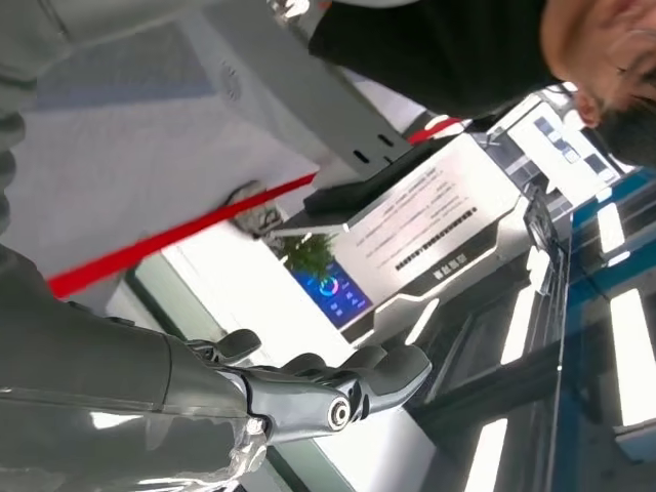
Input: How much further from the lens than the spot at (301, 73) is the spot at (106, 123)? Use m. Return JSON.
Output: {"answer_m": 0.65}
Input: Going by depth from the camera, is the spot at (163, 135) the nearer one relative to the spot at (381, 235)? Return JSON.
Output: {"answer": true}
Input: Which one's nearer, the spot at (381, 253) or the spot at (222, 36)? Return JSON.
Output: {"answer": "spot at (222, 36)"}
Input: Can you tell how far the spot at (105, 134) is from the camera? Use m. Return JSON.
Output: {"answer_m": 1.89}
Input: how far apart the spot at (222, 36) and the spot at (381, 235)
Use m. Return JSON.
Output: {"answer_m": 4.87}
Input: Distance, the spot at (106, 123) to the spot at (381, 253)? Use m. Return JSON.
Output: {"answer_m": 4.44}
